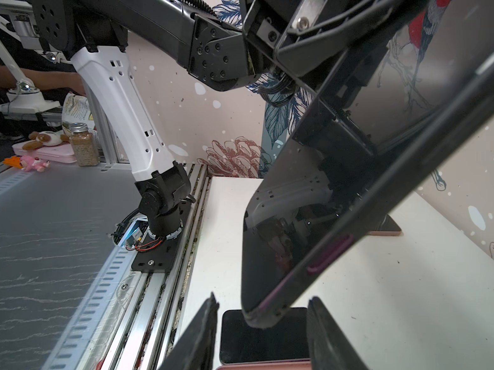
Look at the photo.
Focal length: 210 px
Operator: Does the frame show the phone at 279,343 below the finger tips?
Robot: yes
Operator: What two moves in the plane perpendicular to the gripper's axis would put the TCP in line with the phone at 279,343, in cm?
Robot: right by 2.7; down by 25.1
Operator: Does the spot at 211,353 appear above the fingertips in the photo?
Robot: no
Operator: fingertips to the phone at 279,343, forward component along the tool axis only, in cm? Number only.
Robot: 12.2
